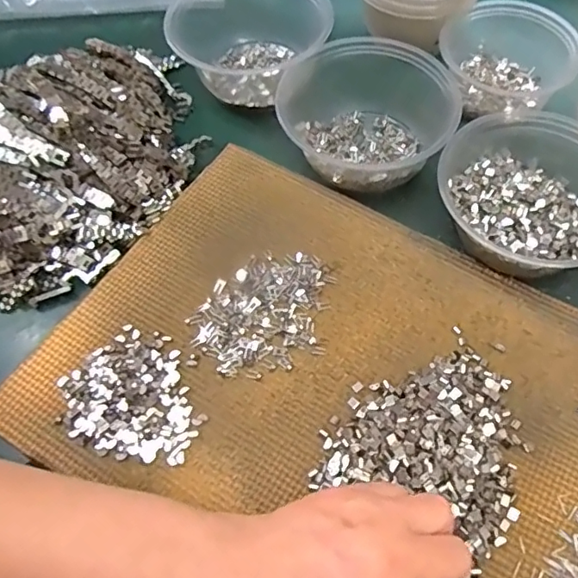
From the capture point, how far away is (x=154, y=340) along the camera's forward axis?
0.372 meters

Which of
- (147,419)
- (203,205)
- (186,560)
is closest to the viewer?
(186,560)

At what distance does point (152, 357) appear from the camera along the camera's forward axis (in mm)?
365

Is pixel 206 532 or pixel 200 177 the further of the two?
pixel 200 177

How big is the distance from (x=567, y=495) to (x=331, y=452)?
0.142 metres

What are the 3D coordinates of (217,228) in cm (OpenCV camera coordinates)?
(-5.2, -4.6, 42.0)

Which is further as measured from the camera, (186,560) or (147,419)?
(147,419)

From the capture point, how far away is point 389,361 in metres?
0.355

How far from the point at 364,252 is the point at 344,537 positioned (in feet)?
0.697

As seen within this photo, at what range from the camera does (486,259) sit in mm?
371

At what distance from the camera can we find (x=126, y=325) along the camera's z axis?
1.245 feet

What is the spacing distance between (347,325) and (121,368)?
148 mm

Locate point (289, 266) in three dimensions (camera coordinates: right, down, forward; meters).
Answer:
(0.001, -0.016, 0.390)

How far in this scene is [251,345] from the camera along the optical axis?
0.367 m

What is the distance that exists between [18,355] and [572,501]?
0.363 metres

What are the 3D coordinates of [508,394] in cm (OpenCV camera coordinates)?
(14.2, 6.8, 33.7)

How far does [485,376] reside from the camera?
1.120ft

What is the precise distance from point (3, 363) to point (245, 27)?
1.319 ft

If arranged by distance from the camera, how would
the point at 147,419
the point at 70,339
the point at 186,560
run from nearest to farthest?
the point at 186,560 < the point at 147,419 < the point at 70,339

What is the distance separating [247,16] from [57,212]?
0.310 metres

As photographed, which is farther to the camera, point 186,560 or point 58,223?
point 58,223

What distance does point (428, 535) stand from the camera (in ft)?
0.812

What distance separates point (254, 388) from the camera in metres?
0.355
